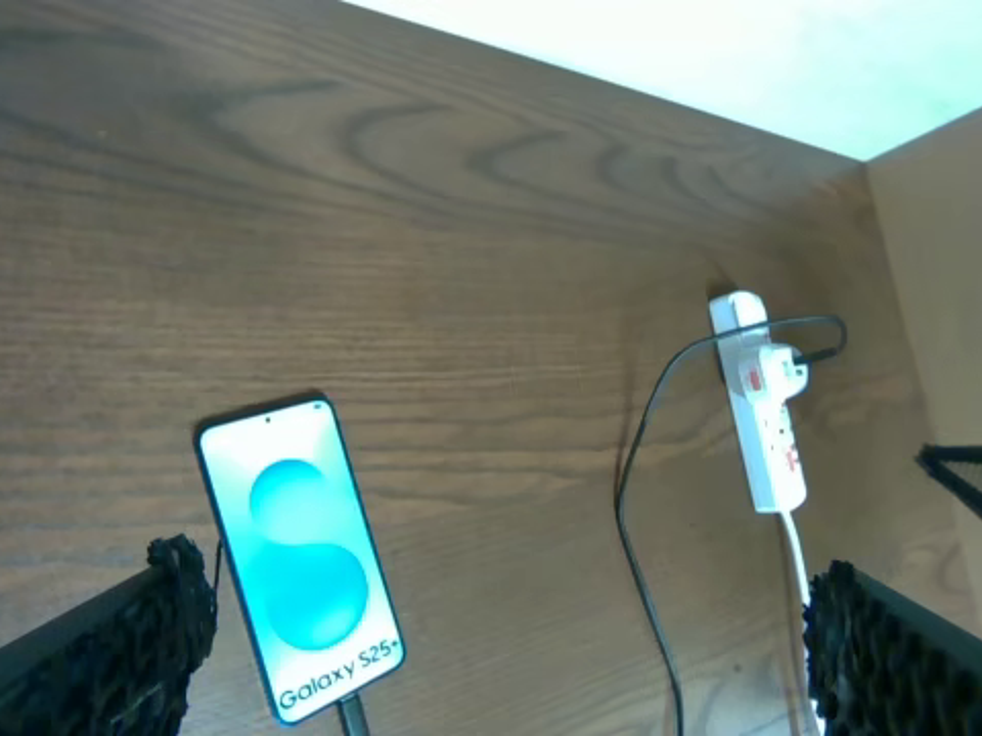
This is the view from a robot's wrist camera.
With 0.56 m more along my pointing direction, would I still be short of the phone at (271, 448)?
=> nope
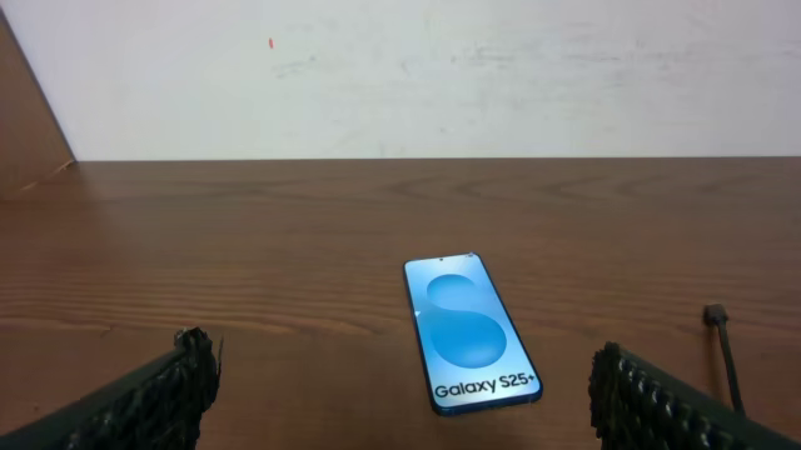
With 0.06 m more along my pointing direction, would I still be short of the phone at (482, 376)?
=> yep
